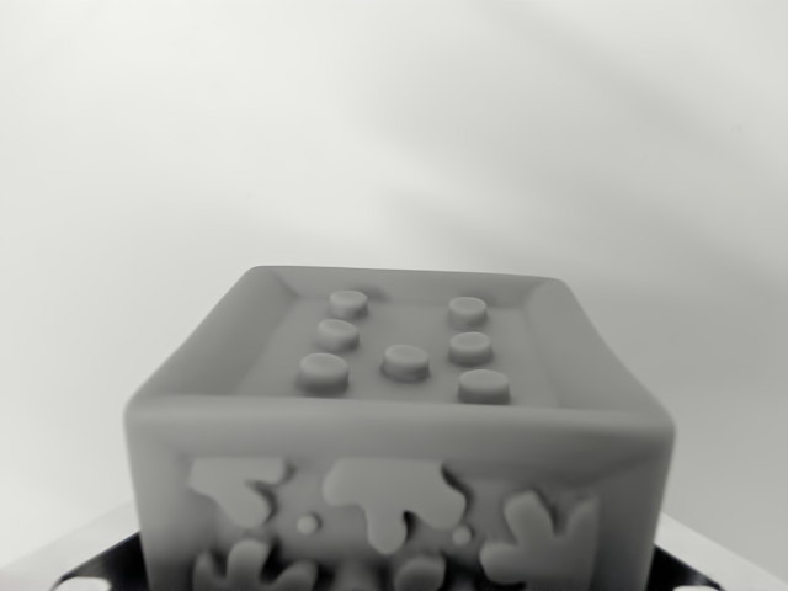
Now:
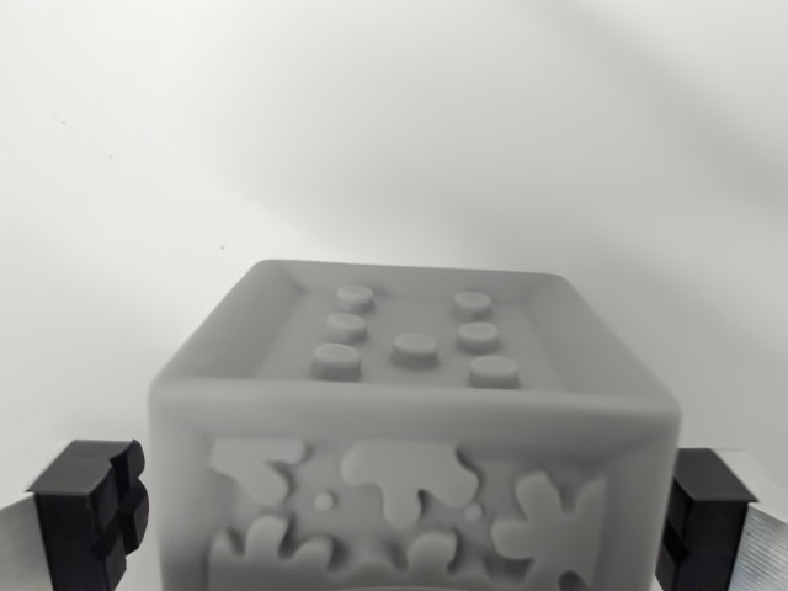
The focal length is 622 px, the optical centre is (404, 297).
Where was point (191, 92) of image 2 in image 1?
[373, 200]
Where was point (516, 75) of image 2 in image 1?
[517, 181]
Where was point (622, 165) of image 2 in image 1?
[568, 216]
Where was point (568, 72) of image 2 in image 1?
[540, 178]
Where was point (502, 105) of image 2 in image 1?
[512, 194]
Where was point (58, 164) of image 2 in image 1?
[314, 235]
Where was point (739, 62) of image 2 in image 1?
[616, 167]
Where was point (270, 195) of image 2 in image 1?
[409, 241]
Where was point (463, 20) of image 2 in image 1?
[492, 160]
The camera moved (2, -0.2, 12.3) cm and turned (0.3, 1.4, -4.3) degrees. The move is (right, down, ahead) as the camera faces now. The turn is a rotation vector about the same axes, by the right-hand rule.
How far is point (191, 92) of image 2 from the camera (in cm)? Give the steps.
In image 1: (373, 200)
Lens distortion: small
With the camera's turn undone = (373, 200) rotated by (-0.3, -1.4, 4.3) degrees = (365, 201)
Disparity in x = 365 - 191 = 174 px
Pixels from centre = 365 - 404 = -39 px
Depth = (focal length * move right - pixels from centre * move ahead) / disparity = (622 * 2 - (-39) * 12.3) / 174 = (1244 - (-479.7)) / 174 = 1723.7 / 174 = 9.9 cm
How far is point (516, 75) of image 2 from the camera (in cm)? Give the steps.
In image 1: (517, 181)
Lens distortion: small
With the camera's turn undone = (517, 181) rotated by (-0.3, -1.4, 4.3) degrees = (509, 193)
Disparity in y = 193 - 75 = 118 px
Pixels from centre = 193 - 297 = -104 px
Depth = (focal length * move down - pixels from centre * move ahead) / disparity = (622 * (-0.2) - (-104) * 12.3) / 118 = (-124.4 - (-1279.2)) / 118 = 1154.8 / 118 = 9.8 cm
